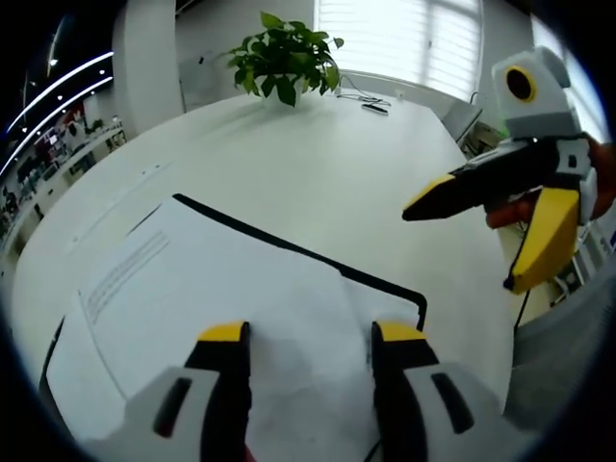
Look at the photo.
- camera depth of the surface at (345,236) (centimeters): 19
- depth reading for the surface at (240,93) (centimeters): 211
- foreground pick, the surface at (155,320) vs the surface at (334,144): surface at (155,320)
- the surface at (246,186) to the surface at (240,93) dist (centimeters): 268
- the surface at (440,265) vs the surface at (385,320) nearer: surface at (385,320)
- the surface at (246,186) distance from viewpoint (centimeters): 25
